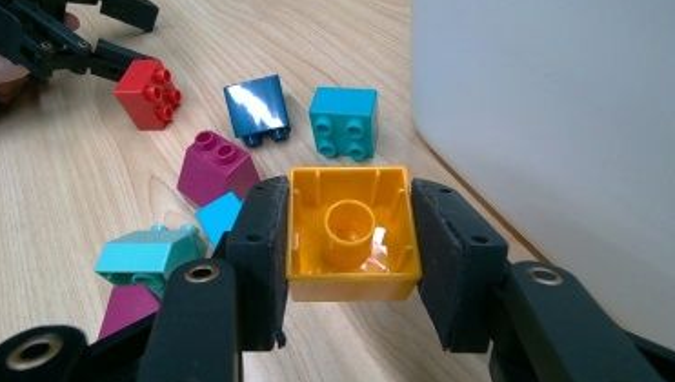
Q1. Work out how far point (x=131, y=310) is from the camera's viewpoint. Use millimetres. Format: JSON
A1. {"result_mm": 142}

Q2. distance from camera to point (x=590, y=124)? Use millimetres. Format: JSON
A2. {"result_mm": 109}

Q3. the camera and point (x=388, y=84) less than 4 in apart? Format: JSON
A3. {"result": false}

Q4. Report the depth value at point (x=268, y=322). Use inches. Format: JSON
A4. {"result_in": 3.1}

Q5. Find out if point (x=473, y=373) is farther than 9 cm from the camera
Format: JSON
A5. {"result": true}

